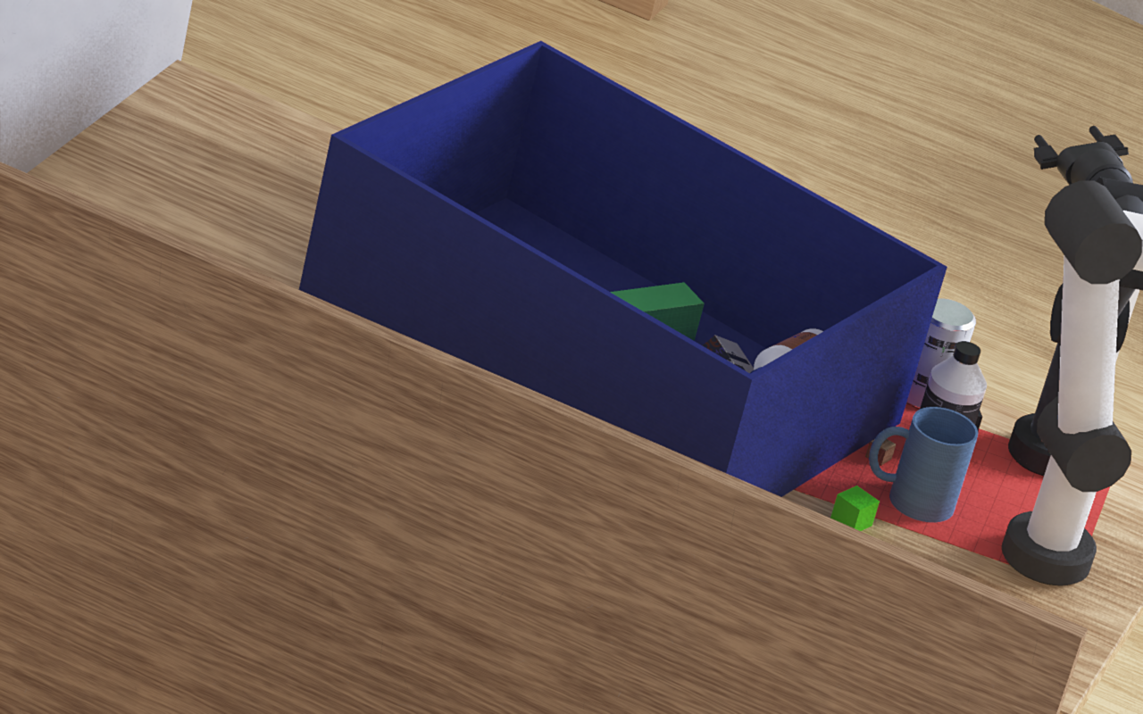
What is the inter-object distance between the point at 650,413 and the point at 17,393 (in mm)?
707

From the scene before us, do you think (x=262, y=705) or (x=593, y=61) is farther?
(x=593, y=61)

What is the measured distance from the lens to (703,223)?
5199 mm

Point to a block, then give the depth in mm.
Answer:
(855, 509), 4900 mm

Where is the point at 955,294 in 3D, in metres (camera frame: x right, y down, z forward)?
(0.617, -0.101, 7.034)

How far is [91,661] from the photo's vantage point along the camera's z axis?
16.396 ft

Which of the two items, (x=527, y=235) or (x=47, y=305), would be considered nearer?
(x=47, y=305)

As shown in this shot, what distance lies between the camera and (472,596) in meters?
4.734

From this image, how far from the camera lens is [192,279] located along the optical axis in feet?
15.447

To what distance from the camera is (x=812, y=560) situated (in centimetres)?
453.3

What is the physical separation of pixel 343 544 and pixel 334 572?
3.9 centimetres

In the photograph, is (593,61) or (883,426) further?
(593,61)

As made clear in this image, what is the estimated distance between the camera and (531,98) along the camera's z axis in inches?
208.49

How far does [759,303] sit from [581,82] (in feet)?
1.124

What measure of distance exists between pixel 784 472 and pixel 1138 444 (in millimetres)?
1955

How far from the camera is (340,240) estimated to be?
197.54 inches

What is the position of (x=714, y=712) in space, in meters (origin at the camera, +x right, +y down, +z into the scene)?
(0.153, 0.380, 4.667)

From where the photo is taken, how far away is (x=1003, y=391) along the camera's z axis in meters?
6.812
